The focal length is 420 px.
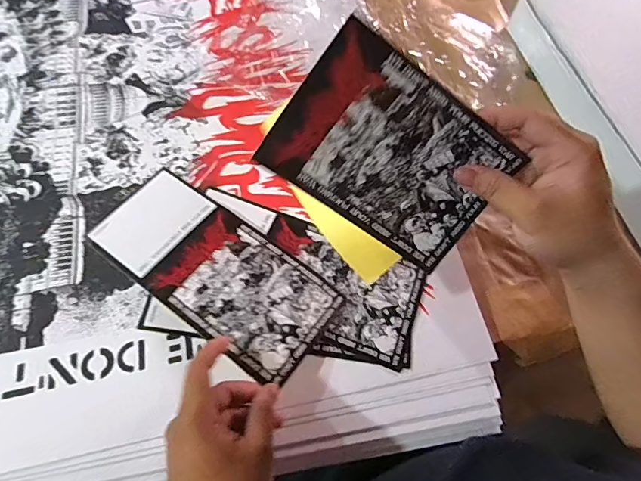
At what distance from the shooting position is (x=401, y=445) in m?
0.335

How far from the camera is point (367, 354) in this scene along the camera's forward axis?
34.6 cm

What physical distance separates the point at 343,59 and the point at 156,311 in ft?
0.803

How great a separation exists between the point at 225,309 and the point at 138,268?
8.5 centimetres

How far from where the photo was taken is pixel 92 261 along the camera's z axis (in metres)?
0.366

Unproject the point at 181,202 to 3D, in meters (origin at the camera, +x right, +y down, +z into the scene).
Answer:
(-0.131, -0.036, 0.393)

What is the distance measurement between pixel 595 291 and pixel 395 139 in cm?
16.2

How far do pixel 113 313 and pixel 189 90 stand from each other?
0.252 metres

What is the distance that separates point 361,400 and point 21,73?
0.484 m

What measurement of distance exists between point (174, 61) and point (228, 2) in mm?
127

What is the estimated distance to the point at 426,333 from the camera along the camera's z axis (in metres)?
0.362

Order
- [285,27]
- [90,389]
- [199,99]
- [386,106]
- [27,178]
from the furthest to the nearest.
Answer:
[285,27] > [199,99] > [27,178] > [90,389] > [386,106]

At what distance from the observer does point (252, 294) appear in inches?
13.71

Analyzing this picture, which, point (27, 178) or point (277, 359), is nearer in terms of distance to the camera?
point (277, 359)

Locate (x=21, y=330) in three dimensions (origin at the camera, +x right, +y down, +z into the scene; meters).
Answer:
(-0.238, 0.072, 0.334)

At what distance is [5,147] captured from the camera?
16.02 inches

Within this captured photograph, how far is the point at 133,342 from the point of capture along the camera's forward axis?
13.24 inches

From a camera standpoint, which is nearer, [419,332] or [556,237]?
[556,237]

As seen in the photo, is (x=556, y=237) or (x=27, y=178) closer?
(x=556, y=237)

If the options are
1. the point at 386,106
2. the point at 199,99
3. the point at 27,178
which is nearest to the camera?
the point at 386,106

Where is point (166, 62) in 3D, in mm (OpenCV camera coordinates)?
(-176, -204, 473)

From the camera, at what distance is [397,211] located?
0.935ft

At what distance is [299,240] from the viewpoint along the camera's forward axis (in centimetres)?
38.6
